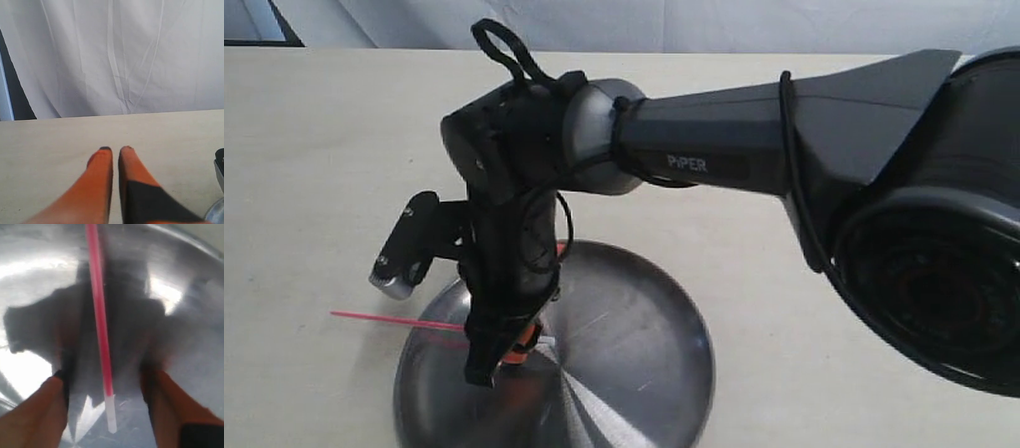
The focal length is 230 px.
Q: Okay, the point at x=223, y=45 versus the point at x=28, y=178: which one's closer to the camera?
A: The point at x=28, y=178.
Q: Checking: how far is the white curtain at x=129, y=56 from my camera right now?
A: About 0.717 meters.
Q: For this image, determine the depth of the point at x=21, y=100.
A: About 1.008 meters.
